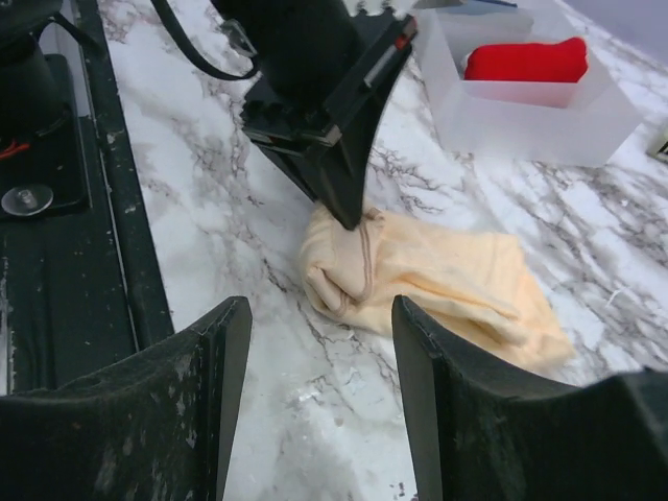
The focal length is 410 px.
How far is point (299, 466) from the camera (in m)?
0.208
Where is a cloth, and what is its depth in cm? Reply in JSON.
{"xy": [472, 281], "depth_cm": 27.2}
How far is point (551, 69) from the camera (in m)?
0.401
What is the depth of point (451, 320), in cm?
24.8
